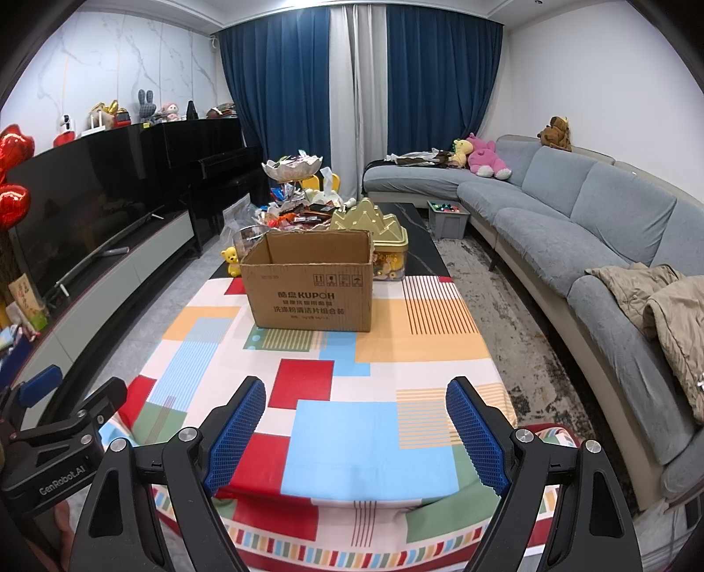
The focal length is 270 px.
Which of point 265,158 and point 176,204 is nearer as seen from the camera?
point 176,204

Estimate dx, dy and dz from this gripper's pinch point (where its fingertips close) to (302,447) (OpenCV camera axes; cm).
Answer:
(-7.5, 16.1, 20.1)

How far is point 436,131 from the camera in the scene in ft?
7.724

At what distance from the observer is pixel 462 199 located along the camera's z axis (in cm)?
178.1

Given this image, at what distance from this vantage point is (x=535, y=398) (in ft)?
2.547

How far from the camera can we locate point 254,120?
2.256 m

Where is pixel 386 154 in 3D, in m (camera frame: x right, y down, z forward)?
(0.319, -1.562, 2.533)

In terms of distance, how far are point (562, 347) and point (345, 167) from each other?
245.4 centimetres

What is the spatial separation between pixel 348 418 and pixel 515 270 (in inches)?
46.87

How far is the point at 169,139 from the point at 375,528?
7.605 feet

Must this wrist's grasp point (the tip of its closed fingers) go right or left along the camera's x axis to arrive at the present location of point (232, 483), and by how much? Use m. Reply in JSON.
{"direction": "left", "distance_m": 0.167}

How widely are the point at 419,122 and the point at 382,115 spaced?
0.387 m

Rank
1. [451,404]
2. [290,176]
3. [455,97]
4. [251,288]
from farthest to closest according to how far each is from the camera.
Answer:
[455,97], [290,176], [251,288], [451,404]

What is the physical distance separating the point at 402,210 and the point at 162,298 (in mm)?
1495

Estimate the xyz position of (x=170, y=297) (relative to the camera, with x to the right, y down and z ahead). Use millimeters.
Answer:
(-1150, -35, 1395)

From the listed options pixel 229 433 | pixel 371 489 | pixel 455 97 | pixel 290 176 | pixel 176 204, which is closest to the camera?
pixel 229 433

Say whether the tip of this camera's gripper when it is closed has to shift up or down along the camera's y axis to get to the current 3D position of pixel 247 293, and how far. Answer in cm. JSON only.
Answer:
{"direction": "up", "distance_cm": 5.5}

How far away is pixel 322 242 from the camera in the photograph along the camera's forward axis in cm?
56.9

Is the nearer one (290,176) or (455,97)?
(290,176)

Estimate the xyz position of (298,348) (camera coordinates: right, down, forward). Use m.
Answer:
(-0.108, 0.084, 0.492)

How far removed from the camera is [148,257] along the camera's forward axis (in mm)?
1249

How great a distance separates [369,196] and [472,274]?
3.520ft

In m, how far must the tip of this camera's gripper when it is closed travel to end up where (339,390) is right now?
0.302

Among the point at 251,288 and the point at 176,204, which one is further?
the point at 176,204

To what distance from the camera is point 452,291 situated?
24.76 inches

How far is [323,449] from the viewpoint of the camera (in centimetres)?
32.9

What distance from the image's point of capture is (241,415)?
0.292 ft
